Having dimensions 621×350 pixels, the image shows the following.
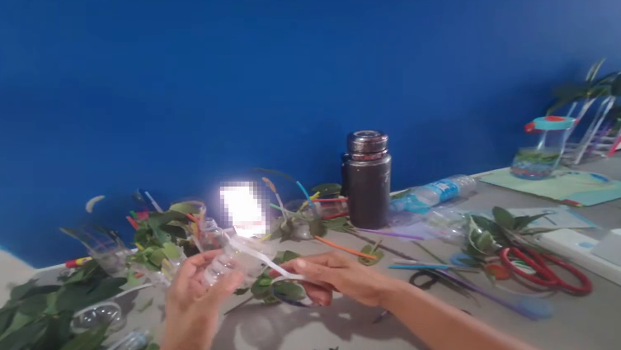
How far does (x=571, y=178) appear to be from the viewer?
0.701 m

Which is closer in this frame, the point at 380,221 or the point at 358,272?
the point at 358,272

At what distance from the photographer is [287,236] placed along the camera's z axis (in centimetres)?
56.2

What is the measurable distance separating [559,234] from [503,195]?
195 mm

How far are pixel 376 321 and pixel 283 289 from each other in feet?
0.479

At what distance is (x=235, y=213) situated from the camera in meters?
0.526

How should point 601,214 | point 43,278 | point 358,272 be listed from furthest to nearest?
point 601,214, point 43,278, point 358,272

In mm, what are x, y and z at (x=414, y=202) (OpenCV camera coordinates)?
(240, 89, 630)

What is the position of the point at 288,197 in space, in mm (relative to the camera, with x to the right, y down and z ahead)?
(-48, 66, 554)

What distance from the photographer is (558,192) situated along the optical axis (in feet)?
2.116

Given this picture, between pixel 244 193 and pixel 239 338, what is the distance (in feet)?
1.073

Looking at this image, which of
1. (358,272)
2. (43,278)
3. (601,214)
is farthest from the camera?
(601,214)

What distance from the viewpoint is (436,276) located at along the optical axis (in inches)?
16.63

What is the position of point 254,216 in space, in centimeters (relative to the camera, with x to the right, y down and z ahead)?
(-12.0, 11.9, 53.7)

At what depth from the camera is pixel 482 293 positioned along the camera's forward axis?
1.257 ft

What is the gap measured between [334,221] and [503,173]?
51.5 centimetres

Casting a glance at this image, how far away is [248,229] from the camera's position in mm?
529

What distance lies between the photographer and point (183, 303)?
245 mm

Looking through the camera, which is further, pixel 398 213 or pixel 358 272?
pixel 398 213

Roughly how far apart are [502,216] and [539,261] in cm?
12.4

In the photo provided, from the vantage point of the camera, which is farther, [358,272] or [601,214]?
[601,214]

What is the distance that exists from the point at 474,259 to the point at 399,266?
0.122m

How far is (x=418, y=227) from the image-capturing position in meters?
0.559
